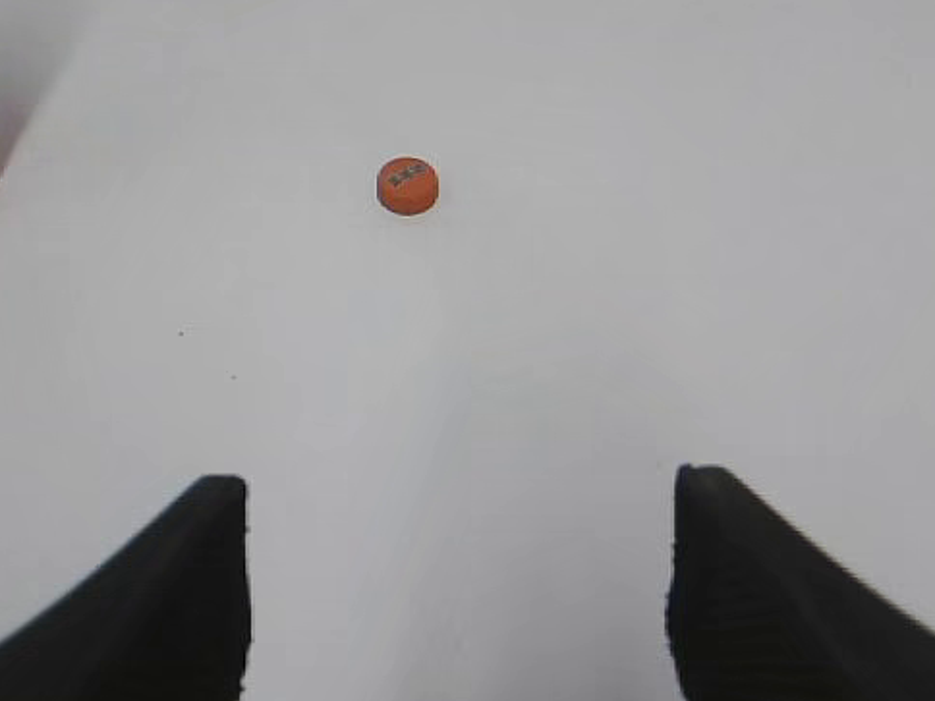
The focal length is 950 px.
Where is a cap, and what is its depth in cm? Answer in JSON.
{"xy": [408, 182], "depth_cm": 45.1}
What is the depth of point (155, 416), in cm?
38.1
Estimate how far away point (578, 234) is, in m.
0.45
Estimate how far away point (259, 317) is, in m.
0.41
